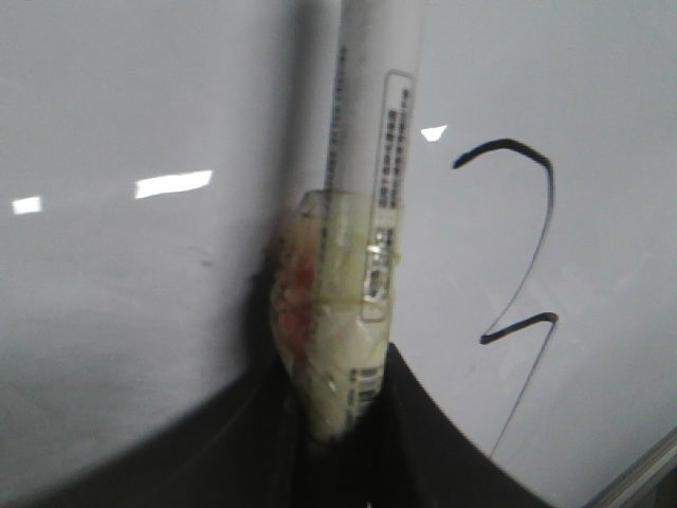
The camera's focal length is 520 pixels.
Would the spot at pixel <506, 33> be farther from the viewpoint than the spot at pixel <579, 129>?
no
Where in the image do you see the white marker pen, and how far from the camera (in centimeters)?
<369, 128>, 8 centimeters
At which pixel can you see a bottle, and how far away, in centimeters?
I can't find the bottle in this picture.
